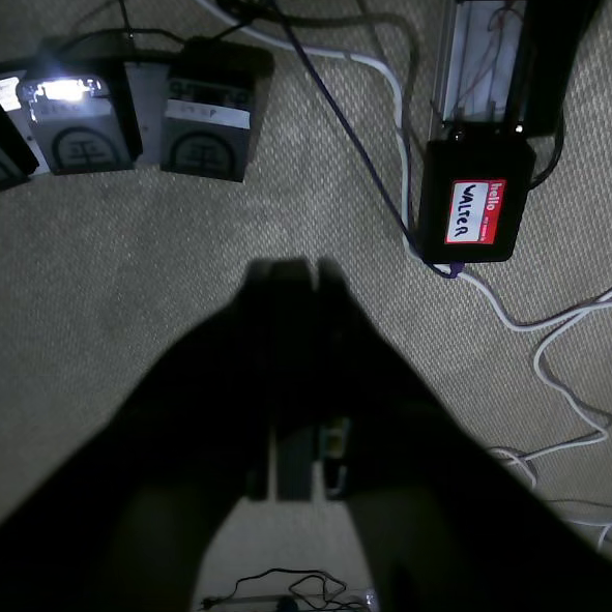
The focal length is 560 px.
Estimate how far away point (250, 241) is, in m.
0.65
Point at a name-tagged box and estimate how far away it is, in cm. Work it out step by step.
Pixel: (476, 202)
Edge pixels: (469, 261), (482, 130)
Size in pixels = √((482 − 469)² + (261 − 130)²) = 132 px
Actual size ≈ 12.7 cm
Distance from the camera = focal length × actual size / size in pixels = 560 × 12.7 / 132 = 53.9 cm
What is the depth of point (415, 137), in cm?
57.2
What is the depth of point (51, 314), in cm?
71.9
